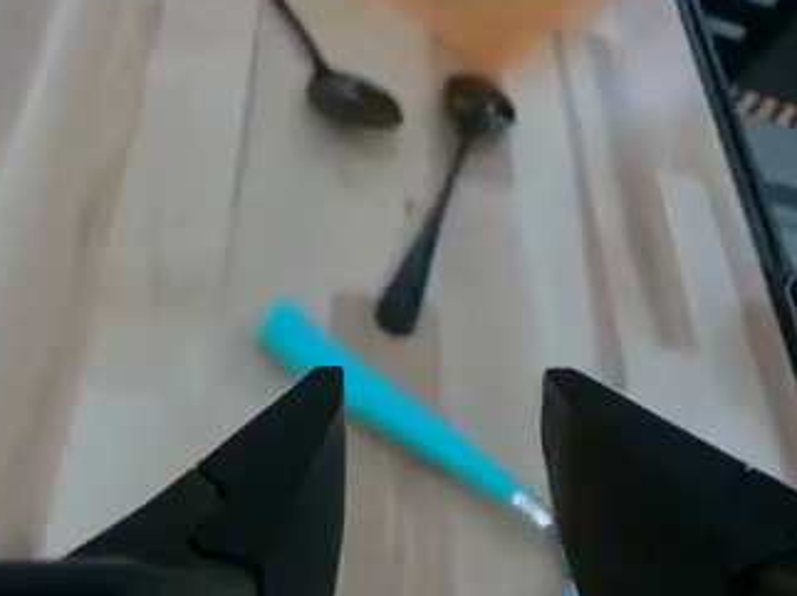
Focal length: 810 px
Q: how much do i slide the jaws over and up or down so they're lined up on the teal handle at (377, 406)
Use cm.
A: 0.9 centimeters to the left; 9.0 centimeters down
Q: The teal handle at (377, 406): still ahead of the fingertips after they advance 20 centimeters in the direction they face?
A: no
